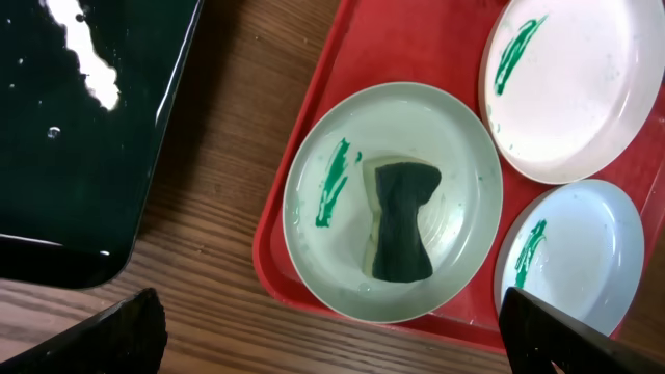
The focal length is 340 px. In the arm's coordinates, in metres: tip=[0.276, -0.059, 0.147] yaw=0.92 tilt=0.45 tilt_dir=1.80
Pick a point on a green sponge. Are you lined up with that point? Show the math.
Green sponge: at (402, 180)
Where the gripper would land: (267, 210)
Error right in the image: about 0.092 m
Error up in the image: about 0.022 m
Image right, in the arm's axes = (cos(yaw), sin(yaw)) = (cos(0.92), sin(0.92)) = (0.606, 0.796)
Image up, in the arm's axes = (-sin(yaw), cos(yaw)) = (-0.796, 0.606)
Move = error right * image right + error up * image up = 0.092 * (0.606, 0.796) + 0.022 * (-0.796, 0.606) = (0.038, 0.087) m
New position = tip + move = (0.276, -0.059) + (0.038, 0.087) = (0.314, 0.028) m
Length of the move = sqrt(0.038^2 + 0.087^2) = 0.095 m
Lined up (within 0.02 m)? 0.095 >= 0.02, so no
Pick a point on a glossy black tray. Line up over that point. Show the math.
Glossy black tray: at (84, 119)
Where the gripper would land: (267, 210)
Error right in the image: about -0.110 m
Error up in the image: about 0.061 m
Image right, in the arm's axes = (cos(yaw), sin(yaw)) = (cos(0.92), sin(0.92)) = (0.606, 0.796)
Image up, in the arm's axes = (-sin(yaw), cos(yaw)) = (-0.796, 0.606)
Move = error right * image right + error up * image up = -0.110 * (0.606, 0.796) + 0.061 * (-0.796, 0.606) = (-0.115, -0.051) m
New position = tip + move = (0.276, -0.059) + (-0.115, -0.051) = (0.161, -0.110) m
Length of the move = sqrt((-0.115)^2 + (-0.051)^2) = 0.126 m
Lined up to begin with (within 0.02 m)? 0.126 >= 0.02, so no
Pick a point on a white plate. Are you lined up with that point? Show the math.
White plate: at (566, 105)
Where the gripper would land: (267, 210)
Error right in the image: about 0.274 m
Error up in the image: about 0.087 m
Image right, in the arm's axes = (cos(yaw), sin(yaw)) = (cos(0.92), sin(0.92)) = (0.606, 0.796)
Image up, in the arm's axes = (-sin(yaw), cos(yaw)) = (-0.796, 0.606)
Move = error right * image right + error up * image up = 0.274 * (0.606, 0.796) + 0.087 * (-0.796, 0.606) = (0.097, 0.271) m
New position = tip + move = (0.276, -0.059) + (0.097, 0.271) = (0.373, 0.212) m
Length of the move = sqrt(0.097^2 + 0.271^2) = 0.288 m
Lined up (within 0.02 m)? 0.288 >= 0.02, so no
